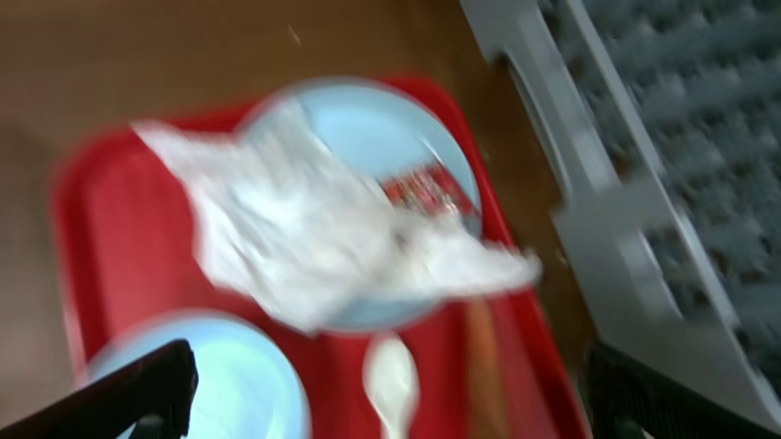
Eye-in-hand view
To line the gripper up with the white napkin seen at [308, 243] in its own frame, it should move 5.2 centimeters left and 5.1 centimeters down.
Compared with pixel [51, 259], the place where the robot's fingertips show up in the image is lower.
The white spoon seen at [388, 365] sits 18.3 centimeters from the gripper's fingertips.
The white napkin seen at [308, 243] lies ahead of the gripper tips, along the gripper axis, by 14.8 centimeters.
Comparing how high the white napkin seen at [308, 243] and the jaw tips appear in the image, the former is higher.
